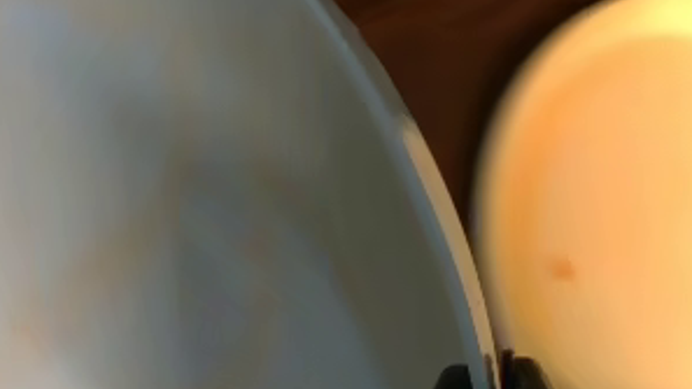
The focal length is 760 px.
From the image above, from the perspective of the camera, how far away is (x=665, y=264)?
0.922ft

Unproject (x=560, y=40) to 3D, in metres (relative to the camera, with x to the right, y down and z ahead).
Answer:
(0.082, -0.059, 0.277)

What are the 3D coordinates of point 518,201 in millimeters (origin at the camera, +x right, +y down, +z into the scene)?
(64, 3, 272)

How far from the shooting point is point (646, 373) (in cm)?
27.6

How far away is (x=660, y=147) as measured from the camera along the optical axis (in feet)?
0.94

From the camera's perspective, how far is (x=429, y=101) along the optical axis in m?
0.27

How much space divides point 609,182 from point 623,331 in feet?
0.19

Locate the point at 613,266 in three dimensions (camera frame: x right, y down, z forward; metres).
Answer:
(0.102, 0.028, 0.278)

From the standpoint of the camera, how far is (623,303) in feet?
0.91

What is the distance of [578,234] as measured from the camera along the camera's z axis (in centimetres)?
27.7

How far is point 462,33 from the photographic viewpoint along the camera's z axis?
27.8 centimetres

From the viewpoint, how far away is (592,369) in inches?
10.75

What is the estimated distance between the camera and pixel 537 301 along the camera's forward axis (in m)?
0.27
